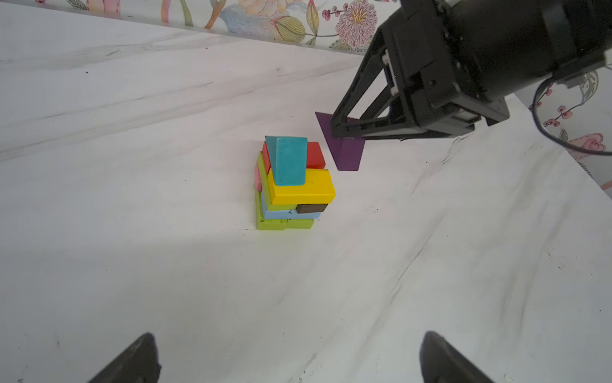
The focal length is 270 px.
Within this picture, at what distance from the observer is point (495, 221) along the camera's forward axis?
15.88 inches

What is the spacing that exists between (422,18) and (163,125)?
29.0 cm

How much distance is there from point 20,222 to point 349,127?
28.8cm

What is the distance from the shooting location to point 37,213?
0.730ft

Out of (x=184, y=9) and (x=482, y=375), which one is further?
(x=184, y=9)

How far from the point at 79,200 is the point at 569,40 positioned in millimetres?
356

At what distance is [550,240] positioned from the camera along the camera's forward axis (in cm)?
41.8

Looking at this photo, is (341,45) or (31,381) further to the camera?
(341,45)

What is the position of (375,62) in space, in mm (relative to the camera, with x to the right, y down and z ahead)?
(45, -81, 184)

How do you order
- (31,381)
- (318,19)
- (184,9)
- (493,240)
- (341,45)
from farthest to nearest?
1. (341,45)
2. (318,19)
3. (184,9)
4. (493,240)
5. (31,381)

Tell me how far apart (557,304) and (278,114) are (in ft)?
1.396

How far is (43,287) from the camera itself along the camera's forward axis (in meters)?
0.196

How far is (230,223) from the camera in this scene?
275mm

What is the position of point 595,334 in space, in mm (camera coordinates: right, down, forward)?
(348, 162, 344)

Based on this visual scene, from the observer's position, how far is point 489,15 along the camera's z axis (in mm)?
141

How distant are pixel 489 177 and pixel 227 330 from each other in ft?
1.497

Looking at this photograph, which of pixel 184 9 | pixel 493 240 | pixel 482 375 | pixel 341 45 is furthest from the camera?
pixel 341 45

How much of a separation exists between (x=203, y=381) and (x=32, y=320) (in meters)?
0.133

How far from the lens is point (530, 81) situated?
147mm

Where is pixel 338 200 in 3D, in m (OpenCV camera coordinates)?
(0.039, 0.010, 0.336)

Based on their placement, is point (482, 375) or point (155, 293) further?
point (155, 293)

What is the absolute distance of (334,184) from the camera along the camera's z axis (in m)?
0.349

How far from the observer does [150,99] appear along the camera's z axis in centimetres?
33.2
